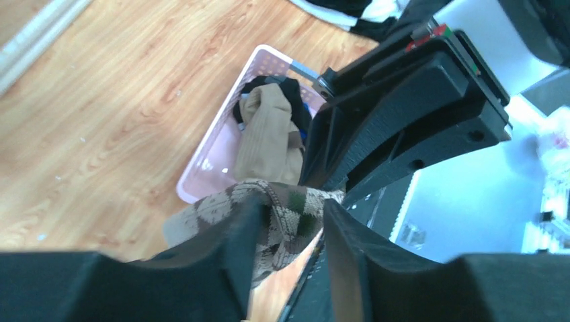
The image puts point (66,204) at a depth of 41cm.
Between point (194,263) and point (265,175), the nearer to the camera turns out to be point (194,263).
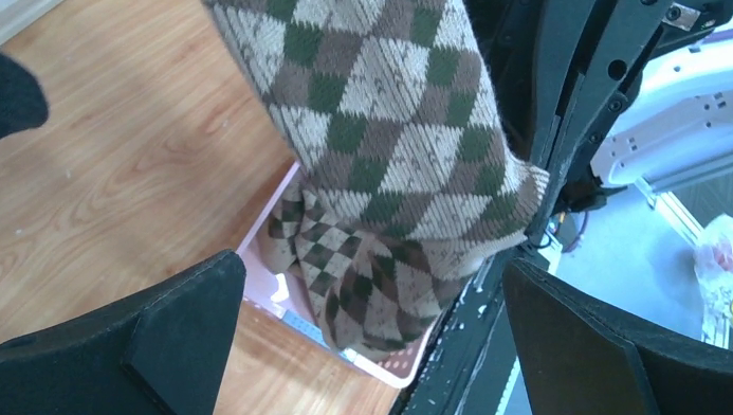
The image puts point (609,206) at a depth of 85cm.
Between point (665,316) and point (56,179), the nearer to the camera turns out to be point (56,179).
